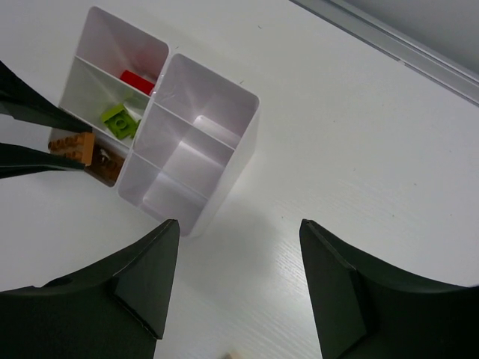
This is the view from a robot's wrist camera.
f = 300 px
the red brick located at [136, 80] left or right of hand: left
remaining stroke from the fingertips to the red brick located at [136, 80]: 25.0 cm
